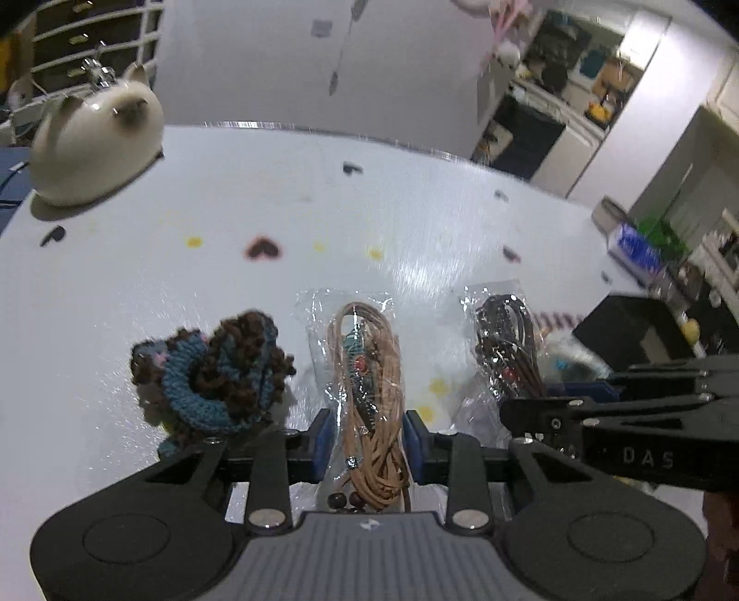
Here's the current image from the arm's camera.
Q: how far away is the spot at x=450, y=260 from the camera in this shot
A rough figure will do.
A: About 352 millimeters.
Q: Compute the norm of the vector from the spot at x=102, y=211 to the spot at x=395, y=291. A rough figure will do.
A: Straight line: 307 millimeters.
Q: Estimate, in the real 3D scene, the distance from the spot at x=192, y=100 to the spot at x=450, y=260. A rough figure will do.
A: Straight line: 1009 millimeters.
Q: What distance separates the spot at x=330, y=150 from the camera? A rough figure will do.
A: Around 432 millimeters.
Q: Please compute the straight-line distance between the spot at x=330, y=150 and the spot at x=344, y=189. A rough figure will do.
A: It comes to 108 millimeters.
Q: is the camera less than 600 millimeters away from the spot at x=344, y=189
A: Yes
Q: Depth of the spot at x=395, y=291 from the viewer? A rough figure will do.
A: The spot at x=395, y=291 sits about 299 millimeters away.
